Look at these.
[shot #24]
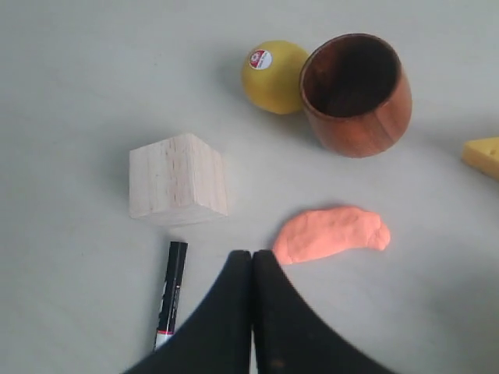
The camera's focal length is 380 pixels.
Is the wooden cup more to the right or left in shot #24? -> Right
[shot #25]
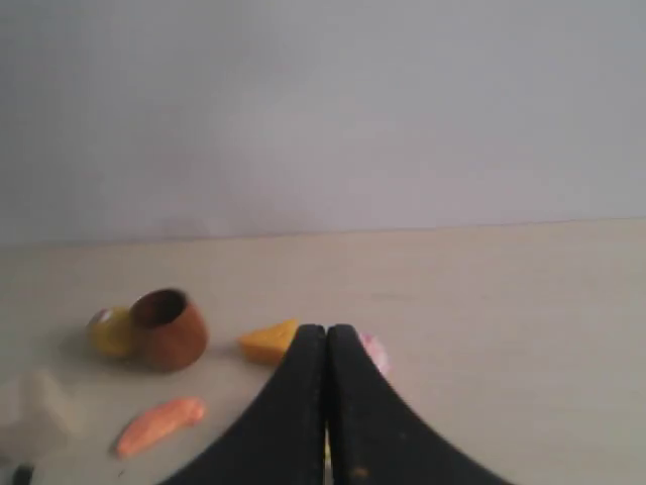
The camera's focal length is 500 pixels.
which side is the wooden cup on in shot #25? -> Left
